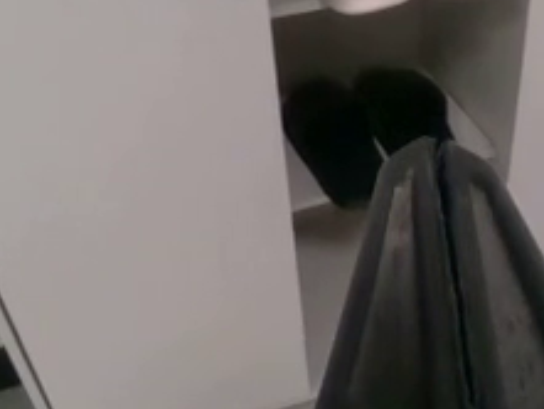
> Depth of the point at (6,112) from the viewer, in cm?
54.6
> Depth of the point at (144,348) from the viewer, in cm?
71.5
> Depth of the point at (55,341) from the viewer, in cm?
68.3
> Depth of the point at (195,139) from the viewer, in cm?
59.7
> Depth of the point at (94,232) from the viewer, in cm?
62.5
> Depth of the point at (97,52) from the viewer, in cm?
53.6
